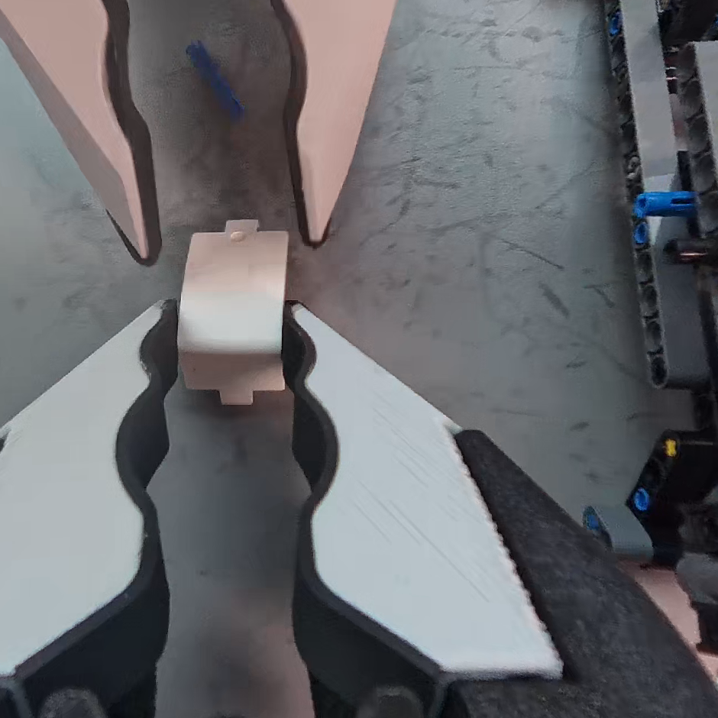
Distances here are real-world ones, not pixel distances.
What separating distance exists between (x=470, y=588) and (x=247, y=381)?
0.267 ft

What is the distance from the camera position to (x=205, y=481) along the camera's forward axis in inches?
5.90

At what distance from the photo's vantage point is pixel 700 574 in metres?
0.114

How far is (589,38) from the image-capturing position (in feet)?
0.578

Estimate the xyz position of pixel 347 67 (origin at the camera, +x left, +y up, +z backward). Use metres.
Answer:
(0.004, 0.053, -0.115)

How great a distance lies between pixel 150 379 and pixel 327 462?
33 millimetres

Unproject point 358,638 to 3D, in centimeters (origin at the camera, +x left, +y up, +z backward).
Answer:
(0.1, -3.1, -6.9)

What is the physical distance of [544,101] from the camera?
0.173 m

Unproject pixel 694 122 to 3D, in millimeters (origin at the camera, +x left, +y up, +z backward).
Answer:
(-61, 45, -134)

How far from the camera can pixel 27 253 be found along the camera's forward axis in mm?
153

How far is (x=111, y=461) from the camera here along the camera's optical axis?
0.271 feet

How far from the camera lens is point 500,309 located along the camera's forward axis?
0.164m

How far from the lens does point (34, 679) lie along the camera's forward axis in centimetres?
5.6

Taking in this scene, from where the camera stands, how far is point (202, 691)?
0.467 feet
